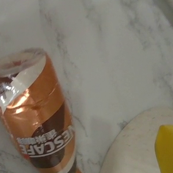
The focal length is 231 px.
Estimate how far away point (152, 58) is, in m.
0.321
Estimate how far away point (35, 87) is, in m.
0.167
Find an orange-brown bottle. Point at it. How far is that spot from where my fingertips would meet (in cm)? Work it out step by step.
Where the fingertips would meet: pixel (64, 135), depth ≈ 9.5 cm
Orange-brown bottle: pixel (33, 118), depth ≈ 17.1 cm
Ahead = object depth - fingertip depth = 17.1 - 9.5 = 7.6 cm
Right of the fingertips ≈ -2.2 cm
Down from the fingertips ≈ 1.1 cm
Straight-line distance = √(ahead² + right² + down²) = √(7.6² + (-2.2)² + 1.1²) = 8.0 cm
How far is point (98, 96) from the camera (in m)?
0.275
